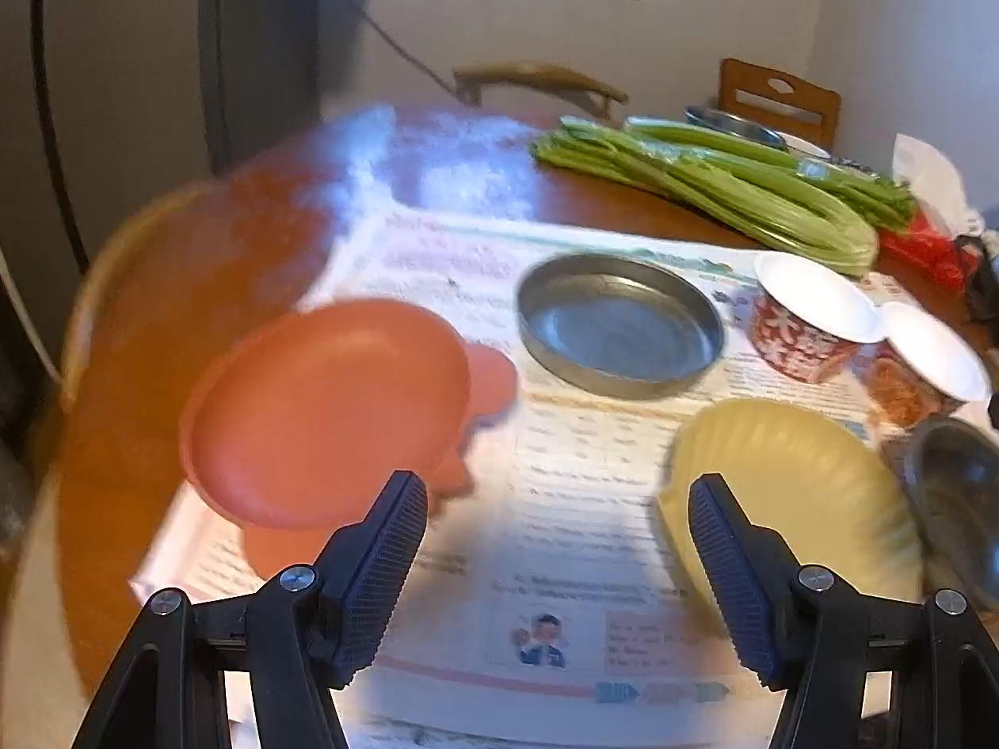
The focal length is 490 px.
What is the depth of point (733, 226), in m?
0.48
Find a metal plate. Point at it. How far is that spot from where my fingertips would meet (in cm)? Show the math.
Where the fingertips would meet: at (562, 480), depth ≈ 13.1 cm
Metal plate: at (617, 327), depth ≈ 32.8 cm
Ahead = object depth - fingertip depth = 32.8 - 13.1 = 19.7 cm
Right of the fingertips ≈ 3.7 cm
Down from the fingertips ≈ -5.2 cm
Total distance = sqrt(ahead^2 + right^2 + down^2) = sqrt(19.7^2 + 3.7^2 + (-5.2)^2) = 20.7 cm
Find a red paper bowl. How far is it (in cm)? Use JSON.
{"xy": [295, 427], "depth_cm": 21.4}
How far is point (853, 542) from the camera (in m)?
0.21
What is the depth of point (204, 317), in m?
0.27
